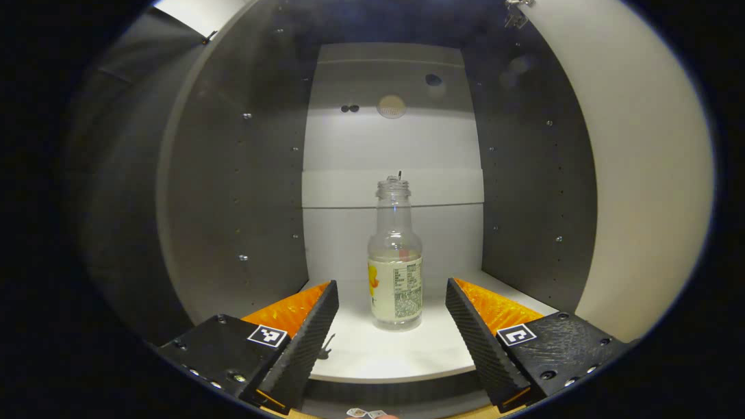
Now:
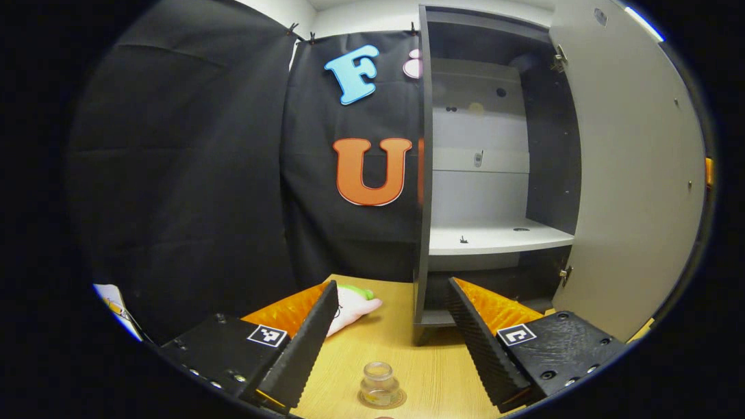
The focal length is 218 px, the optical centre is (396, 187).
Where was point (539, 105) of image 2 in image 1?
[493, 89]
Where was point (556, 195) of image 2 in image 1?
[535, 242]
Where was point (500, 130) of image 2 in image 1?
[433, 136]
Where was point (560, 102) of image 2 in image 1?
[529, 71]
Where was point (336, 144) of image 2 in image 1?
hidden
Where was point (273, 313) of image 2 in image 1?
on the gripper
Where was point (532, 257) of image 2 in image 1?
hidden
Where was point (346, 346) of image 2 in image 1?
out of view
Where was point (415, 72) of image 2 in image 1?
hidden
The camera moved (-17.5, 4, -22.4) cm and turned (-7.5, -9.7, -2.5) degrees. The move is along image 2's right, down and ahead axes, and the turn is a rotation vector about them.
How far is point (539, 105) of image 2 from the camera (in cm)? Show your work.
Same point in image 1: (493, 89)
Lens distortion: too large to triangulate
Depth by eye ≈ 48.6 cm
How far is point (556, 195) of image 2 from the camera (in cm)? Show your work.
Same point in image 1: (535, 242)
Lens distortion: too large to triangulate
Depth by eye ≈ 43.7 cm
